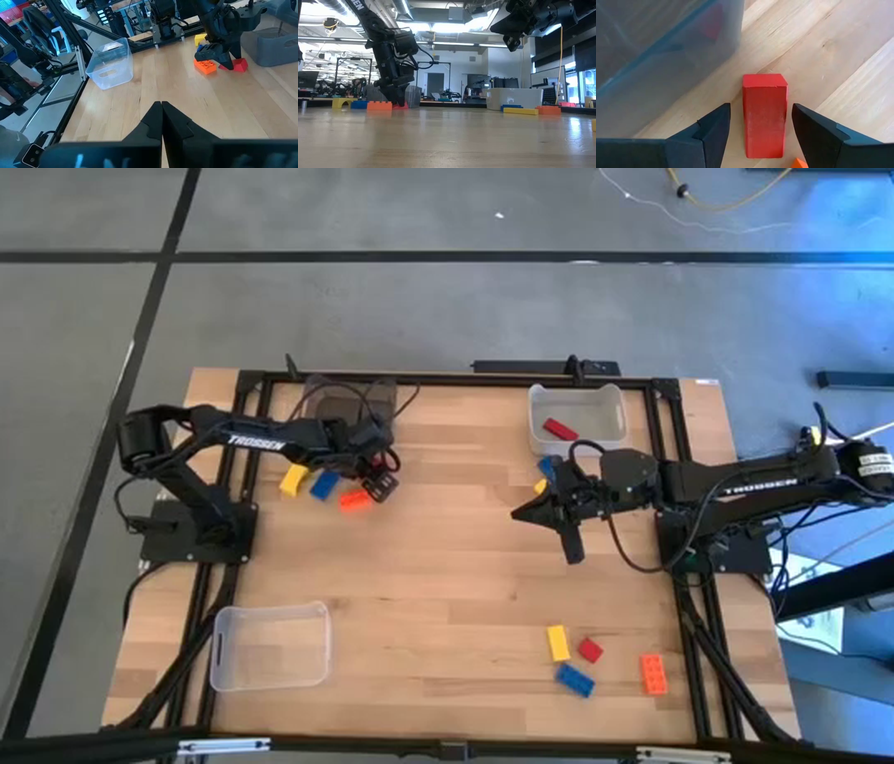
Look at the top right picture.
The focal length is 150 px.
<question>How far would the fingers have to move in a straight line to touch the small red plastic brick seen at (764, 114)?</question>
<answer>0.6 centimeters.</answer>
